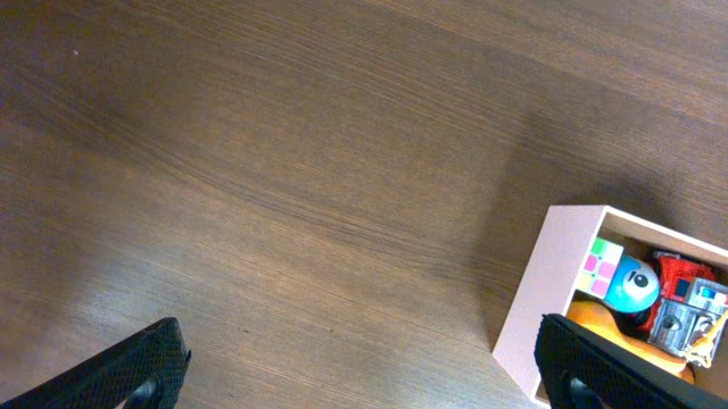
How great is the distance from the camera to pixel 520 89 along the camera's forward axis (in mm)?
431

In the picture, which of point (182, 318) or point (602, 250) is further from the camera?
point (182, 318)

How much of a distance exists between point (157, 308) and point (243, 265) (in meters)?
0.115

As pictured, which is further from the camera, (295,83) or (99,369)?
(295,83)

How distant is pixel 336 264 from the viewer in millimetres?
430

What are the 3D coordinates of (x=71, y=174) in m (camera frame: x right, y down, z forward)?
(-0.352, -0.038, 0.436)

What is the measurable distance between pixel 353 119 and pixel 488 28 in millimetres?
193

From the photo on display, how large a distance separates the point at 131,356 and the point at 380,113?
391 mm

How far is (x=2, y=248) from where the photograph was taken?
1.428ft

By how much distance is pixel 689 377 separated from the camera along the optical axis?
0.377 metres

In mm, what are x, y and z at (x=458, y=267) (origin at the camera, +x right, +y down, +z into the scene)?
(108, 72, 428)

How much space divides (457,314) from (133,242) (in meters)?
0.390

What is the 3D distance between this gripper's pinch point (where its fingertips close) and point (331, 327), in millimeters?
353

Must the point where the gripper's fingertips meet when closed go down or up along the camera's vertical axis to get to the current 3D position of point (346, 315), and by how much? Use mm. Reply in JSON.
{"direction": "down", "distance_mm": 94}

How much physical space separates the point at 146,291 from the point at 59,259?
111 mm

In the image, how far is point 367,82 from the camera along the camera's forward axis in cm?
43.4

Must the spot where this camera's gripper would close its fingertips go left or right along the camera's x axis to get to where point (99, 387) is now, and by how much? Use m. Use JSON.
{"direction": "left", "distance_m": 0.047}

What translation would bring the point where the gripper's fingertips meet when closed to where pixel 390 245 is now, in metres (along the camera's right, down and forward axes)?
(0.029, 0.013, 0.335)

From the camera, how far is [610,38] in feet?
1.415

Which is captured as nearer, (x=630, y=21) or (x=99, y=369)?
(x=99, y=369)

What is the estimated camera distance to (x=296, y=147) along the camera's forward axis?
43.4 centimetres

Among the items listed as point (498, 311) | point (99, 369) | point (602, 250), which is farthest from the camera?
point (498, 311)

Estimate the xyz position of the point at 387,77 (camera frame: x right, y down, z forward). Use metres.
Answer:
(0.025, -0.151, 0.434)

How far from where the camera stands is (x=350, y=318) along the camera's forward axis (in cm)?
42.9

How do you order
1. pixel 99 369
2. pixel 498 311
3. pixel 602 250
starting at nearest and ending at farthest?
pixel 99 369
pixel 602 250
pixel 498 311

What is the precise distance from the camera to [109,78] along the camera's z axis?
0.438 meters

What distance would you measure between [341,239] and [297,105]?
166mm
